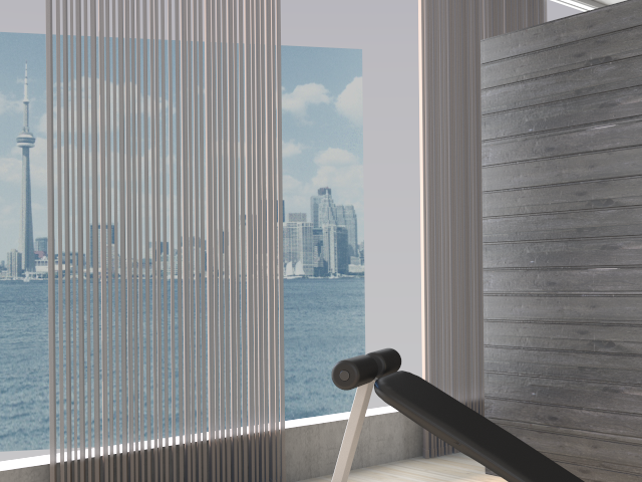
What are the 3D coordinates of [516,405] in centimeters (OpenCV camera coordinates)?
(93, 78, 416)

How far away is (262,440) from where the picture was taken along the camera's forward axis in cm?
404

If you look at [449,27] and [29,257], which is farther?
[29,257]

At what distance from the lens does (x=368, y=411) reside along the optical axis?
4722 millimetres

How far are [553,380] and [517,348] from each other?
251 millimetres

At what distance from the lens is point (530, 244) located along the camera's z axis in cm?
412

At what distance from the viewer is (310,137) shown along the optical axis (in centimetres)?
3393

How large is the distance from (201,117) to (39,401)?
99.4 ft

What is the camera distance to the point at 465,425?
7.94ft

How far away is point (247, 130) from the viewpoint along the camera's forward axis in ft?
13.4

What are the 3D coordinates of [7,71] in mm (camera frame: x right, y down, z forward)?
(-10959, -5910, 32410)

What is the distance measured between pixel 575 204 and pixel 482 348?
4.43 feet

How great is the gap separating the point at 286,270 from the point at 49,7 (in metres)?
30.1

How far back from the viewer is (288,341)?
33452 millimetres

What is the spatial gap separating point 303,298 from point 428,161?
28962mm

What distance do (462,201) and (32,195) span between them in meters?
29.5

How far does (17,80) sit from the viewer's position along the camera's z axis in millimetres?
32439

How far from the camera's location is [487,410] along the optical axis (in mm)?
4306

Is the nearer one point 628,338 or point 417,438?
point 628,338

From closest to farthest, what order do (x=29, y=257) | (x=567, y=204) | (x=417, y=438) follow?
(x=567, y=204), (x=417, y=438), (x=29, y=257)

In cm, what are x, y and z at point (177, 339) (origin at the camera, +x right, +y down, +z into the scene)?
(-524, 362, 3286)

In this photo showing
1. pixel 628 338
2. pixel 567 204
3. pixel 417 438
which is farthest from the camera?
pixel 417 438

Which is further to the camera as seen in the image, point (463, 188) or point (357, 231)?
point (357, 231)
